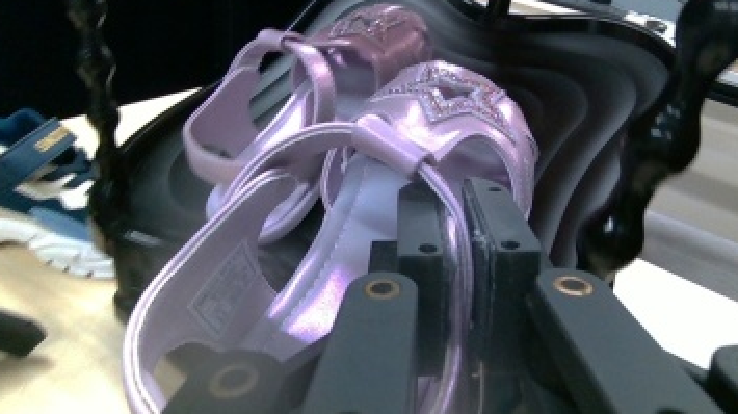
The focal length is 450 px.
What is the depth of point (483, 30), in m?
0.325
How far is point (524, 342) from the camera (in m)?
0.078
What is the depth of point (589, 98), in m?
0.280
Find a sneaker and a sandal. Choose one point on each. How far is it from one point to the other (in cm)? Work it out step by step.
Sneaker: pixel (32, 171), depth ≈ 30.1 cm
Sandal: pixel (352, 57), depth ≈ 25.2 cm
Offset in the image plane ≈ 23.0 cm
Depth offset = 30.1 - 25.2 = 4.9 cm
Straight-line distance = sqrt(offset in the image plane^2 + depth offset^2) = sqrt(23.0^2 + 4.9^2) = 23.5 cm
